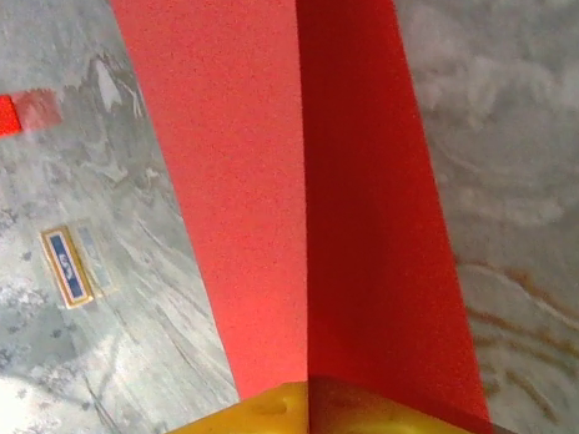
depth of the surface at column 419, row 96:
7 cm
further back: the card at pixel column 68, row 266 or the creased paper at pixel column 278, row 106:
the card
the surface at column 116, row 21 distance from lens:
15 cm
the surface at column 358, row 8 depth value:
7 cm
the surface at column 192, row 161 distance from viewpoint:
13 cm
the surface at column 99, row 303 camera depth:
35 cm
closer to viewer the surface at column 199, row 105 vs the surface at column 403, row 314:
the surface at column 403, row 314
